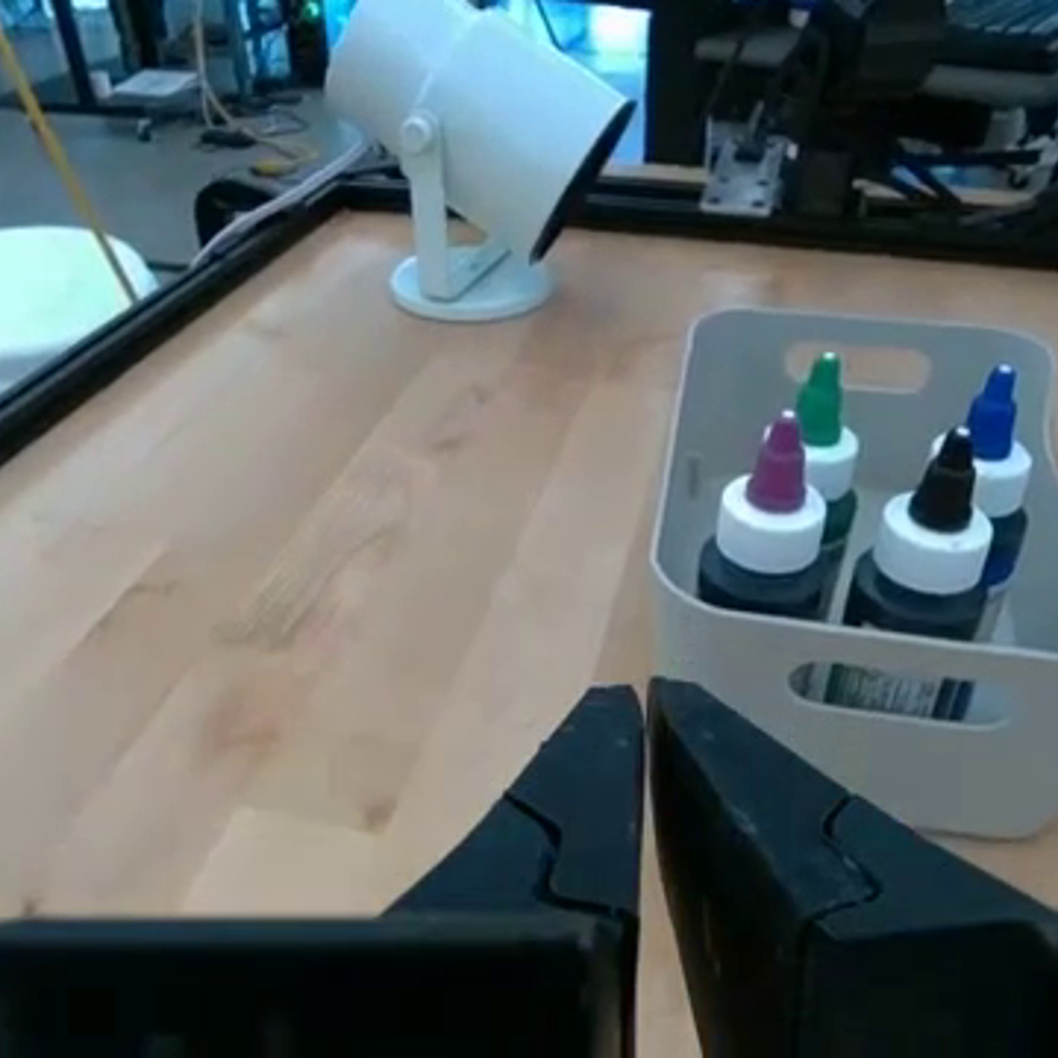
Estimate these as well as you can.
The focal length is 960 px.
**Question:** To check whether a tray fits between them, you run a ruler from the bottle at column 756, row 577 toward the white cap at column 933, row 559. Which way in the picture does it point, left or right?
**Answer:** right

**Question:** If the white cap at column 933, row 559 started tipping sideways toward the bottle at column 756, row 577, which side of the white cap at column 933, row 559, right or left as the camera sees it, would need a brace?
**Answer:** left

